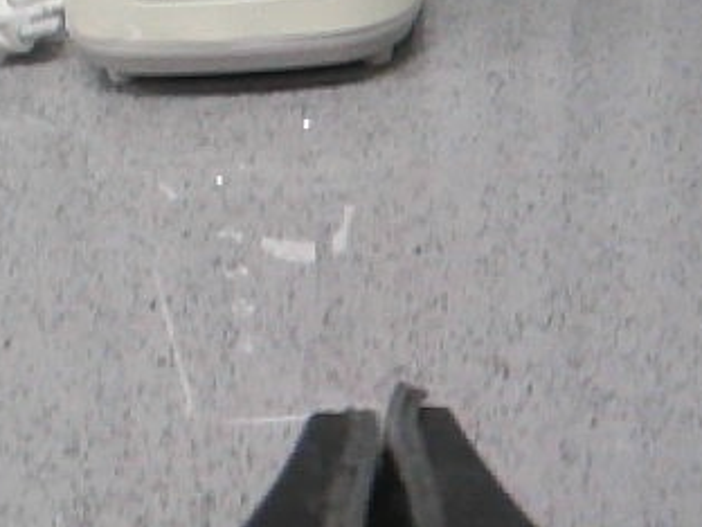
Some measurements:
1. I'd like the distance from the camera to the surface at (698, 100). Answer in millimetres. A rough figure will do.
419
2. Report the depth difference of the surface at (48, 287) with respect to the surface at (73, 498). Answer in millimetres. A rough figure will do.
74
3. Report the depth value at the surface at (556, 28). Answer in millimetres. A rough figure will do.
483
